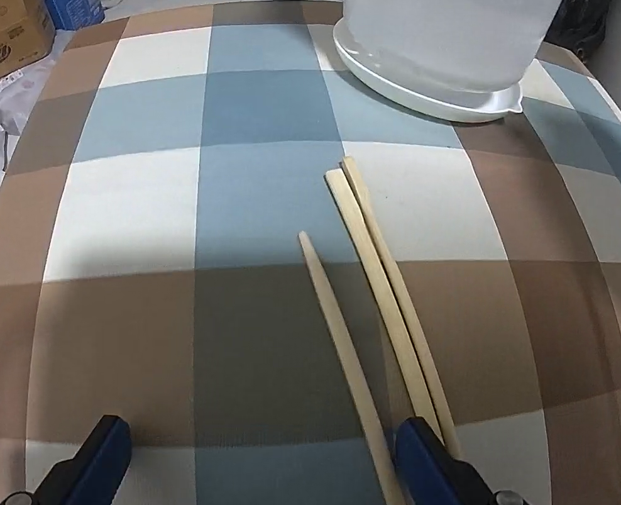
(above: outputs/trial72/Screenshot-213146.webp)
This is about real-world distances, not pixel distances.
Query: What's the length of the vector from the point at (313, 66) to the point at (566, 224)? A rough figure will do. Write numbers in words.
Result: Sixteen centimetres
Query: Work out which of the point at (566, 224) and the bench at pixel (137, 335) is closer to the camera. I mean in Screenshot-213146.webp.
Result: The bench at pixel (137, 335)
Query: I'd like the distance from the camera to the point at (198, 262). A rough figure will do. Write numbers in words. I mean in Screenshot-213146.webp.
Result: Fourteen centimetres
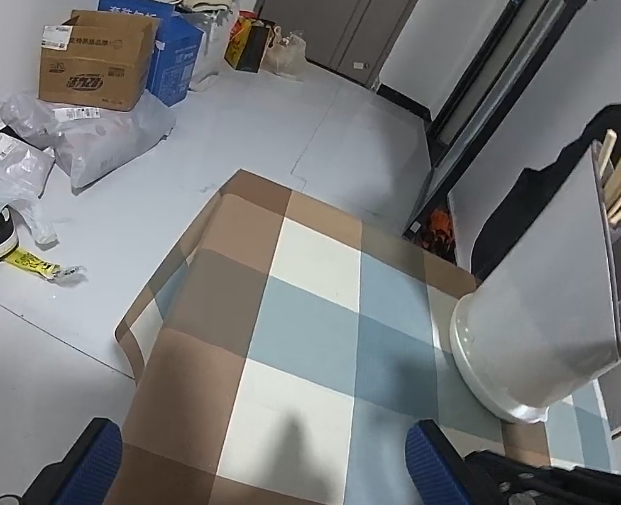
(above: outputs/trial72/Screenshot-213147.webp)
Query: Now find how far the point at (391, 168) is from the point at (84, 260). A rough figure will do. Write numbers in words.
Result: One hundred twenty centimetres
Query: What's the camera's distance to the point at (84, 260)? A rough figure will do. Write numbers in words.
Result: Sixty-seven centimetres
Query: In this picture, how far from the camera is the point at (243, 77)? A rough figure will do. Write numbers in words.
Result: One hundred sixty-two centimetres
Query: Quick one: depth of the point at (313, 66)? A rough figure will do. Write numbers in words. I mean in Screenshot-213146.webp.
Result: Twenty-one centimetres
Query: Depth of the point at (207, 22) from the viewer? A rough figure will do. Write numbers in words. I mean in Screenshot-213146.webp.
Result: Twenty-three centimetres
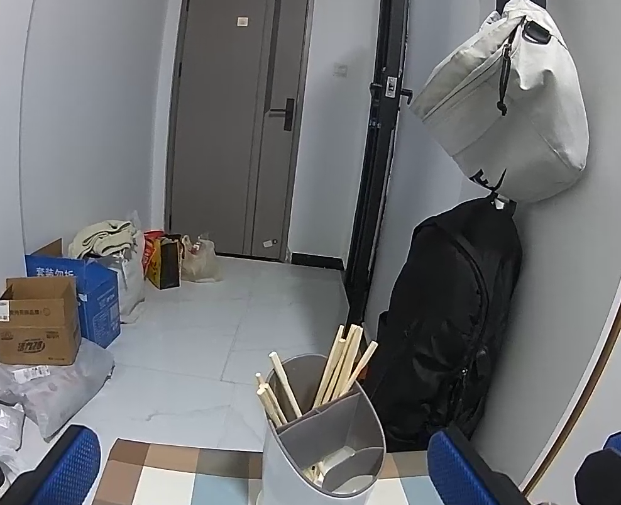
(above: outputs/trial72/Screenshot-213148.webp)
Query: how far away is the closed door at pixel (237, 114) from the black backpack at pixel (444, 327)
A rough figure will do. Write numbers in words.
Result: Two hundred twenty-two centimetres
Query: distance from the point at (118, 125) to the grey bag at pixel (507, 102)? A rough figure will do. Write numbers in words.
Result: One hundred ninety centimetres
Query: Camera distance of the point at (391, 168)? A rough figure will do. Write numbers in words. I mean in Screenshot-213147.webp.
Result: One hundred fifty-three centimetres
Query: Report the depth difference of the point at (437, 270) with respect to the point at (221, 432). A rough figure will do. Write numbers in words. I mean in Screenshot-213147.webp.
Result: Seventeen centimetres
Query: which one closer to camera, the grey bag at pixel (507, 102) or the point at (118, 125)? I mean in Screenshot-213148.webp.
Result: The grey bag at pixel (507, 102)
